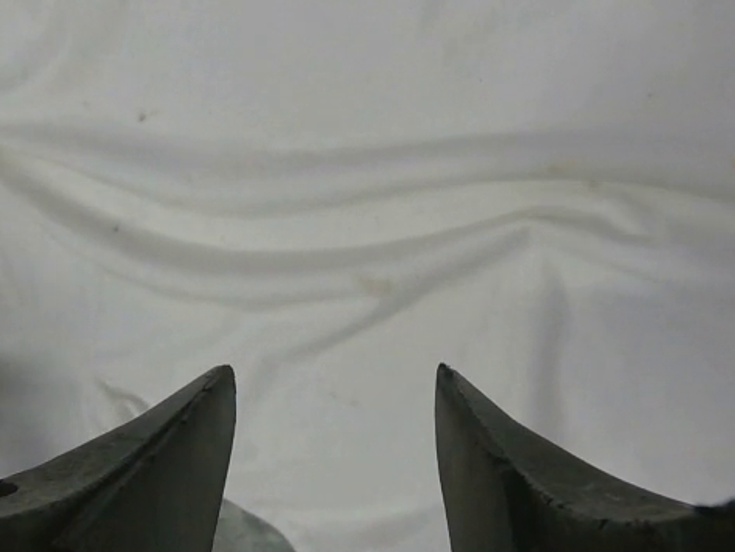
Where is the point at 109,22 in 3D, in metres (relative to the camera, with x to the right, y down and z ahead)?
(-0.125, -0.123, 0.298)

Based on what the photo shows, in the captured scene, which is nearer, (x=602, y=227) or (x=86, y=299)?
(x=602, y=227)

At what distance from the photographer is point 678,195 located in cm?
19.6

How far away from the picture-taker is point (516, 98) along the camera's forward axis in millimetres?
214

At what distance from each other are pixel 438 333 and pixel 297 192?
86 millimetres

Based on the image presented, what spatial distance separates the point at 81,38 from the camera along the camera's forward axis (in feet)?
1.015

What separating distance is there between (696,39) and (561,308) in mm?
94

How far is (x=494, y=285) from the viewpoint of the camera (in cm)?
23.2

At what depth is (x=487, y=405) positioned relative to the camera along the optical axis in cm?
11.5

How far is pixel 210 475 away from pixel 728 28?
0.612 feet

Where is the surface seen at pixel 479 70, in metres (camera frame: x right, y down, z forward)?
(0.039, -0.072, 0.218)

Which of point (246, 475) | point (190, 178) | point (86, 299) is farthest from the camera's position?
point (86, 299)

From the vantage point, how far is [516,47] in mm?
211

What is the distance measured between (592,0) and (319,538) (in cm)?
26.7

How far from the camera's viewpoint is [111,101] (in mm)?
310

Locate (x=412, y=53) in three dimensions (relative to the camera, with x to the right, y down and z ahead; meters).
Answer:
(0.016, -0.082, 0.229)

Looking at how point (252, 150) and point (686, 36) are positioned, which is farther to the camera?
point (252, 150)

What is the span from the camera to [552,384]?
9.01 inches

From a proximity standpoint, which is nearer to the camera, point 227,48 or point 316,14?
point 316,14

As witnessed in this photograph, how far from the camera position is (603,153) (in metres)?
0.204

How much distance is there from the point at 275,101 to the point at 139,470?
20.5 cm

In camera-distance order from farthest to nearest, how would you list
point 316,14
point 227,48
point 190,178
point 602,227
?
1. point 190,178
2. point 227,48
3. point 316,14
4. point 602,227

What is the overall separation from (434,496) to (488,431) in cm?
18.2
